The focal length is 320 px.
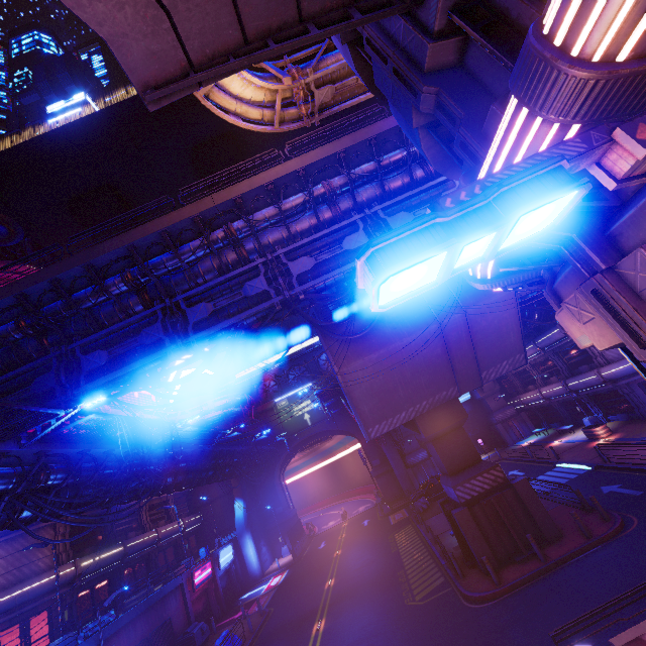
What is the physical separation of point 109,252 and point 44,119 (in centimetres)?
8856

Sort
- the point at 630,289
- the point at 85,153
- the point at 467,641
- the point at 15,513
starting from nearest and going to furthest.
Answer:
the point at 630,289 → the point at 467,641 → the point at 15,513 → the point at 85,153

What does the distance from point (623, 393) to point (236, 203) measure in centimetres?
3270

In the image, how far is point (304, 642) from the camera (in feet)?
56.7

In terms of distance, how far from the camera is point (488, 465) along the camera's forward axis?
1688 centimetres

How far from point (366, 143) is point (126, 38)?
12217 mm

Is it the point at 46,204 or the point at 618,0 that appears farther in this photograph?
the point at 46,204

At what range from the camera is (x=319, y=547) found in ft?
121

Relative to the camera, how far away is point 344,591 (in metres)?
21.2

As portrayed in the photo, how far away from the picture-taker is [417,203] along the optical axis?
15.5 meters

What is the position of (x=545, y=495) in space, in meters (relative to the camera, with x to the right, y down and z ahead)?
(14.10, 10.91, 20.47)

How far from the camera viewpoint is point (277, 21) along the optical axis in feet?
14.9

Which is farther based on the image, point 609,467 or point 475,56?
point 609,467

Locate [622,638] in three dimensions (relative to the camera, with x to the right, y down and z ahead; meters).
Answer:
(7.12, 7.51, 7.69)

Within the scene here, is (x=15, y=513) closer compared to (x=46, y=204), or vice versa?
(x=15, y=513)

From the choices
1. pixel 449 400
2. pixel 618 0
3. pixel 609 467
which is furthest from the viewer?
pixel 609 467

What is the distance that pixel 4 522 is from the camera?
12.4 meters

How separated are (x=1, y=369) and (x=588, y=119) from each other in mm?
21339

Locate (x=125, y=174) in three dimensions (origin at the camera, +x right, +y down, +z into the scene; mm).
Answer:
(-36790, -27757, 60219)

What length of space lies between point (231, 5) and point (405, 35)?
267 centimetres

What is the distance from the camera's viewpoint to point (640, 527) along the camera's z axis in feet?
43.6

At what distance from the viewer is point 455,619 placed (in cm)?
1321

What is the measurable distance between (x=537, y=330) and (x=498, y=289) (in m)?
32.5
